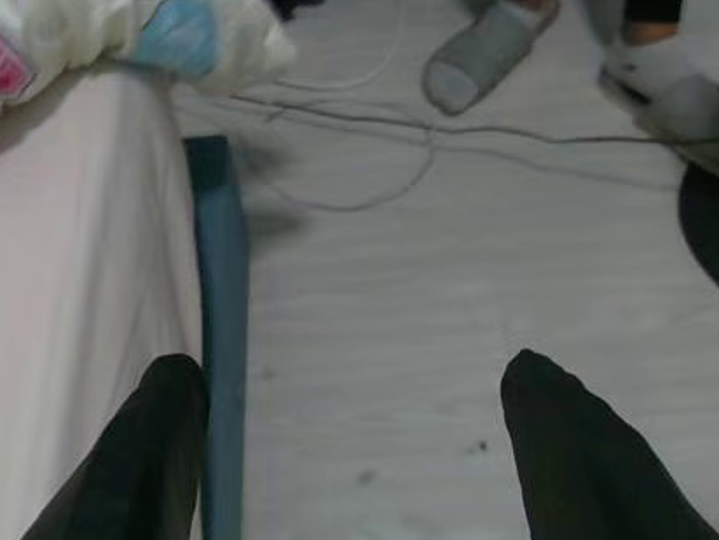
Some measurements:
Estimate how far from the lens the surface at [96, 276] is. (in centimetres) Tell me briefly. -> The surface at [96, 276] sits 42.9 cm from the camera.
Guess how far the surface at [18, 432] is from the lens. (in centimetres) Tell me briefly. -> The surface at [18, 432] appears at a camera distance of 36.8 cm.
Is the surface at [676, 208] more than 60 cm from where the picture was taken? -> Yes
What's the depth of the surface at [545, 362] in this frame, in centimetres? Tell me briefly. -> From where the picture was taken, the surface at [545, 362] is about 10.5 cm away.
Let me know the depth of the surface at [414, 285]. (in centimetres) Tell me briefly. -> Seen from the camera, the surface at [414, 285] lies at a depth of 92.1 cm.
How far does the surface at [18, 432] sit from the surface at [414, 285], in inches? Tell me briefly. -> The straight-line distance between the surface at [414, 285] and the surface at [18, 432] is 24.0 in.
